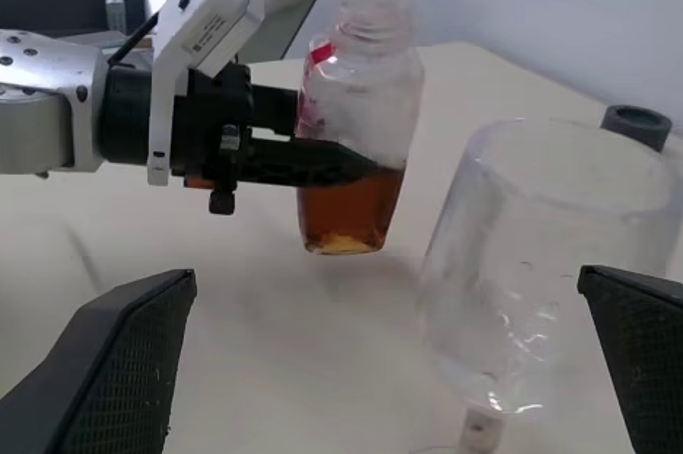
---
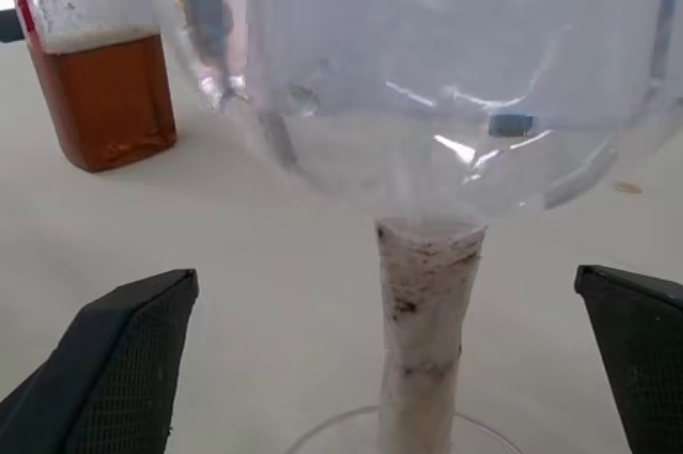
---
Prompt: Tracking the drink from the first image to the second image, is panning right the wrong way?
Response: yes

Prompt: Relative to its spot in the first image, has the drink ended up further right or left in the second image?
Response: left

